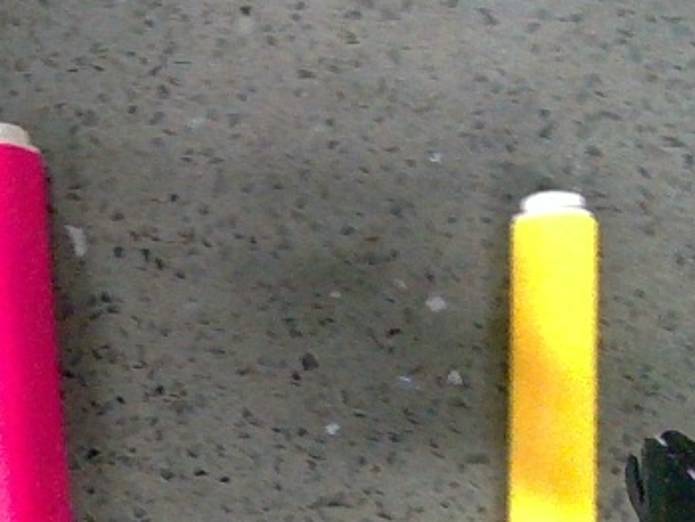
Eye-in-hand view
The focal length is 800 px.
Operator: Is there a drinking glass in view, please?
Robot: No, there is no drinking glass in view.
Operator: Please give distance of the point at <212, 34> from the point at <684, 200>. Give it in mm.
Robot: About 105 mm
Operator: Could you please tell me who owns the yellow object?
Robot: Sorry, I can't tell from the photo who owns it.
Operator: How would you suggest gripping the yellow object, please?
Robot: Gently, by its long sides.
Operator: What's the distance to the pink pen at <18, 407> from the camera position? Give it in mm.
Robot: About 132 mm
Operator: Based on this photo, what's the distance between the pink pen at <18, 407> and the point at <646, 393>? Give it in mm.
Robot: About 121 mm
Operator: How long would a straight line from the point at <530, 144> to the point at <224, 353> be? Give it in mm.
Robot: About 77 mm
